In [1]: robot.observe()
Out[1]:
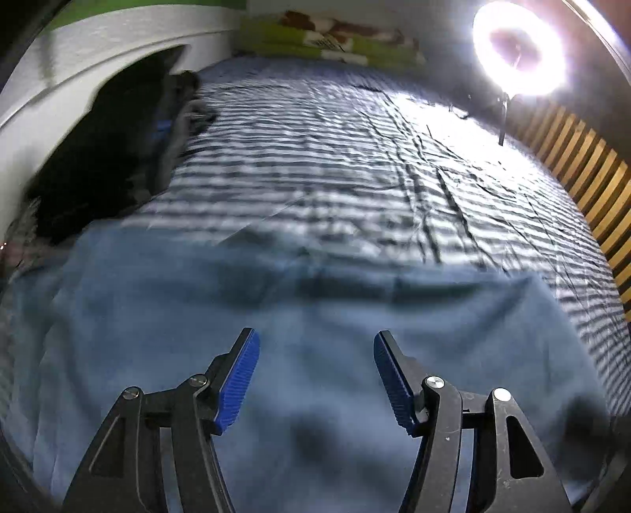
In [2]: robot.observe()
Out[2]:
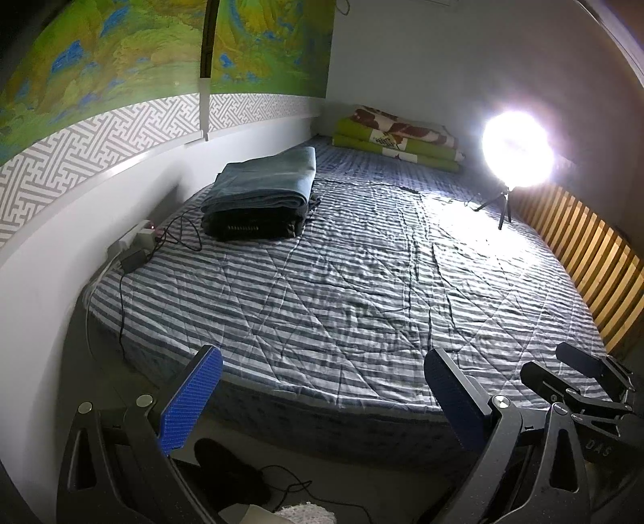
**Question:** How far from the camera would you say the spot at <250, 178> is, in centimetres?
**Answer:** 63.4

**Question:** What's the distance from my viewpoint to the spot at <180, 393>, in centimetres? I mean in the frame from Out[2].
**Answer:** 7.7

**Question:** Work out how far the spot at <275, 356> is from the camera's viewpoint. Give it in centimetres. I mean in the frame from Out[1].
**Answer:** 13.0

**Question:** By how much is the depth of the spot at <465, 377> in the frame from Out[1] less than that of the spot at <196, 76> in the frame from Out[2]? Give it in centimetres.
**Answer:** 40.2

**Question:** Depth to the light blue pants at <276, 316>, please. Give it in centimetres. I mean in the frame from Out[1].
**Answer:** 14.4

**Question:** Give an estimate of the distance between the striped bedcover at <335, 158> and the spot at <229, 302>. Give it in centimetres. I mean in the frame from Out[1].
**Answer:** 21.0

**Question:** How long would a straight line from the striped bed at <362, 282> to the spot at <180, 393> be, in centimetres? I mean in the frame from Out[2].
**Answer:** 47.1

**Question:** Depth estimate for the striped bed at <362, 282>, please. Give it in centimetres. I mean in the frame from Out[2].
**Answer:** 52.6

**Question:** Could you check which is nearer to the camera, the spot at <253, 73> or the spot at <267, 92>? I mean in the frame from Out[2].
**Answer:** spot at <253, 73>

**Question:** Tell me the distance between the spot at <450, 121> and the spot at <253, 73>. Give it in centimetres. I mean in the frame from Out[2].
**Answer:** 188.4

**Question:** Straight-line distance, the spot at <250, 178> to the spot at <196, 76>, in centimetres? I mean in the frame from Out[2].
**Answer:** 42.9

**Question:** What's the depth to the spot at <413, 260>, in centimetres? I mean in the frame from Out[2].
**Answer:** 60.7

